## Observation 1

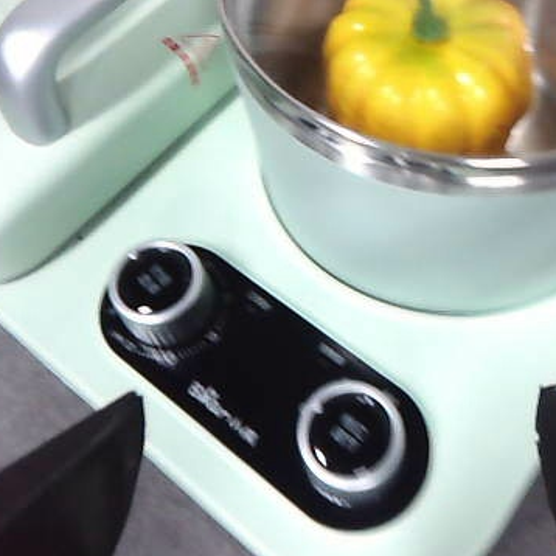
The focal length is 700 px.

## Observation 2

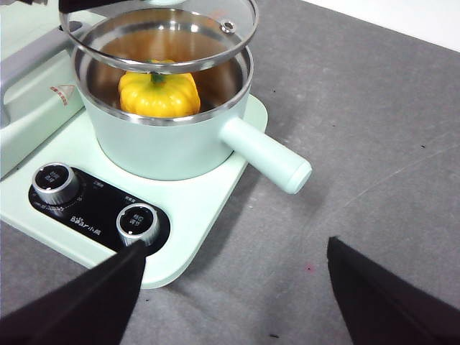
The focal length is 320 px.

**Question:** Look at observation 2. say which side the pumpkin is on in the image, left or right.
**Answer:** left

